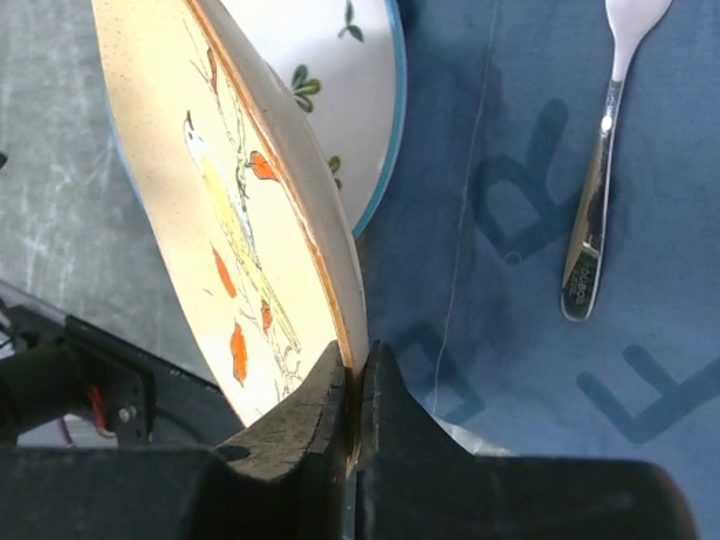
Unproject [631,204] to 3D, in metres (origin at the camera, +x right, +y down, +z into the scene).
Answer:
(0.102, -0.024, 0.200)

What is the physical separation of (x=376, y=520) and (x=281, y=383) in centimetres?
19.7

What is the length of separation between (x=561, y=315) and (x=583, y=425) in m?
0.050

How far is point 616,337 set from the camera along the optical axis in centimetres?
21.4

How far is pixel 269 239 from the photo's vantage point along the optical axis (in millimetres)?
186

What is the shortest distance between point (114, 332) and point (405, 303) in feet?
0.907

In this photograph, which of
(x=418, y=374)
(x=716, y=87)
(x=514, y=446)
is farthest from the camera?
(x=418, y=374)

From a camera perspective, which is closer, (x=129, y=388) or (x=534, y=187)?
(x=534, y=187)

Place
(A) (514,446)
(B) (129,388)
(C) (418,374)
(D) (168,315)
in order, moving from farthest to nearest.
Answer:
1. (B) (129,388)
2. (D) (168,315)
3. (C) (418,374)
4. (A) (514,446)

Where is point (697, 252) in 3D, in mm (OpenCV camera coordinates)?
(122, -6, 191)

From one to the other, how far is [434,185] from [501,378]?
0.094 metres

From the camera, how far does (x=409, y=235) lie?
0.846 ft

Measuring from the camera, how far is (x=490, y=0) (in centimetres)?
21.2

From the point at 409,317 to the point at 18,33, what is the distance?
14.57 inches

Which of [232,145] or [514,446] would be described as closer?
[232,145]

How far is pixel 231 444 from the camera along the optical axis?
80 millimetres

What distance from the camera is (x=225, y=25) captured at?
0.394ft

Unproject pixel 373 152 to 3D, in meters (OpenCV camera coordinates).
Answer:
(0.007, -0.056, 0.259)

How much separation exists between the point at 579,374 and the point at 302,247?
0.137 meters

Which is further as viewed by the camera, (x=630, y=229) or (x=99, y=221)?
(x=99, y=221)

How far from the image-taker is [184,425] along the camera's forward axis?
40.5 centimetres

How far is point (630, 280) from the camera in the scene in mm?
206

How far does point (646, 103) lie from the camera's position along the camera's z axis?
0.190 metres
